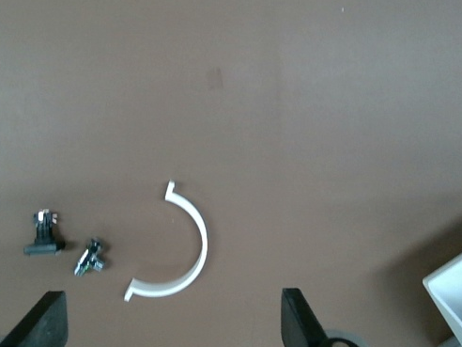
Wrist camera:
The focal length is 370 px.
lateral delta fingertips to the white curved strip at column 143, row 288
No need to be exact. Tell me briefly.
From here, 8 cm left.
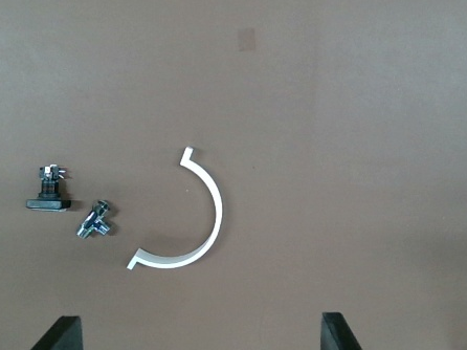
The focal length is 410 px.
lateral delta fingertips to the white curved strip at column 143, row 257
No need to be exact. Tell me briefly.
From here, 11 cm left.
